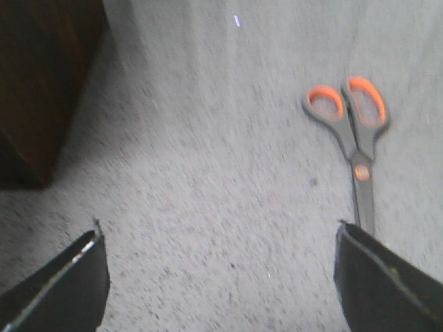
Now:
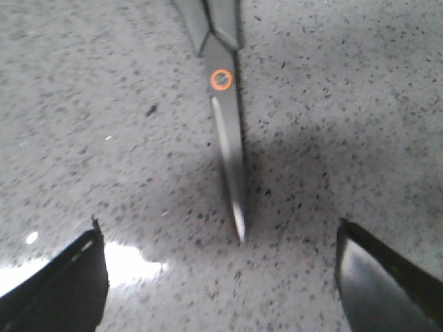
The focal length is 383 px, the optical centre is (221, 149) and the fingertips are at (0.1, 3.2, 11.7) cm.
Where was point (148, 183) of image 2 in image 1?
[305, 219]
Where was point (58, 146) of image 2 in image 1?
[254, 186]
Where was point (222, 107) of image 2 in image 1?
[360, 188]
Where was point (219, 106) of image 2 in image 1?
[358, 187]
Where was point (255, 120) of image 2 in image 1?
[380, 200]
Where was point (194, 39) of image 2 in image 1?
[346, 150]
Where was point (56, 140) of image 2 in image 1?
[253, 183]
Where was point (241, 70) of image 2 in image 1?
[373, 174]
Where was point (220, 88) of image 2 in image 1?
[360, 177]
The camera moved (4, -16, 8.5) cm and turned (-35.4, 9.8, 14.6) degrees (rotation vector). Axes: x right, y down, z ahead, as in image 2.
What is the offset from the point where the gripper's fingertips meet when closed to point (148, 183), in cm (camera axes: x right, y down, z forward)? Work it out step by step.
In image 1: (305, 219)
Lens distortion: small
Without the rotation = (305, 219) rotated by (35.4, -9.8, -14.6) degrees = (225, -44)
Disparity in y = -44 - 183 = -227 px
Pixels from centre = -44 - 149 = -193 px
Depth = (focal length * move down - pixels from centre * move ahead) / disparity = (383 * (-16) - (-193) * 8.5) / (-227) = (-6128 - (-1640.5)) / (-227) = -4487.5 / (-227) = 19.8 cm
Right of the camera = (x - centre x) * depth / focal length = (148 - 221) * 19.8 / 383 = -3.8 cm
Down from the camera = (y - centre y) * depth / focal length = (183 - 149) * 19.8 / 383 = 1.8 cm
From the fingertips = (right, down, depth) - fingertips = (-3.8, 1.8, 19.8) - (0.1, 3.2, 11.7) = (-3.9, -1.4, 8.1) cm
Between the fingers? no
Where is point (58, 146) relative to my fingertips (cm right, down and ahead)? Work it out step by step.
In image 1: (254, 186)
Lens distortion: small
Without the rotation = (254, 186) rotated by (35.4, -9.8, -14.6) degrees = (162, -71)
Disparity in y = -71 - 146 = -217 px
Pixels from centre = -71 - 149 = -220 px
Depth = (focal length * move down - pixels from centre * move ahead) / disparity = (383 * (-16) - (-220) * 8.5) / (-217) = (-6128 - (-1870)) / (-217) = -4258 / (-217) = 19.6 cm
Right of the camera = (x - centre x) * depth / focal length = (58 - 221) * 19.6 / 383 = -8.3 cm
Down from the camera = (y - centre y) * depth / focal length = (146 - 149) * 19.6 / 383 = -0.2 cm
From the fingertips = (right, down, depth) - fingertips = (-8.3, -0.2, 19.6) - (0.1, 3.2, 11.7) = (-8.4, -3.4, 7.9) cm
Between the fingers? no
